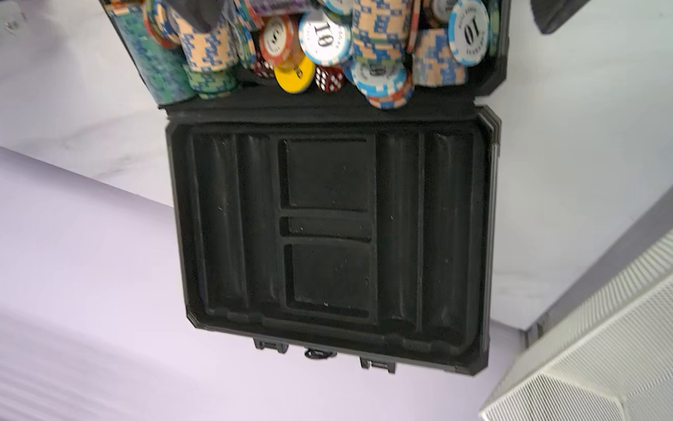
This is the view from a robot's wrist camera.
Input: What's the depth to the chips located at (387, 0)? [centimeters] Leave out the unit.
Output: 22.1
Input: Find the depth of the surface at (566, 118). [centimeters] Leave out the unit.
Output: 28.6
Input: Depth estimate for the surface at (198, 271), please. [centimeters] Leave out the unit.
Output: 41.3
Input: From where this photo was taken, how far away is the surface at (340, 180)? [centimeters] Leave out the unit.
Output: 35.6
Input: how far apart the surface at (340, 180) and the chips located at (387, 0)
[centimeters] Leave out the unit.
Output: 16.9
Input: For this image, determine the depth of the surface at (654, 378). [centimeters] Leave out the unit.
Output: 26.2
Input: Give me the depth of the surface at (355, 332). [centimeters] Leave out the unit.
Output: 34.5
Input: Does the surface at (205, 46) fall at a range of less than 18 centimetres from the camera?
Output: No
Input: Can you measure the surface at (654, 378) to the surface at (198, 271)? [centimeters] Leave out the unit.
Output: 45.2
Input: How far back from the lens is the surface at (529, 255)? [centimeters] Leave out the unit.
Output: 39.6
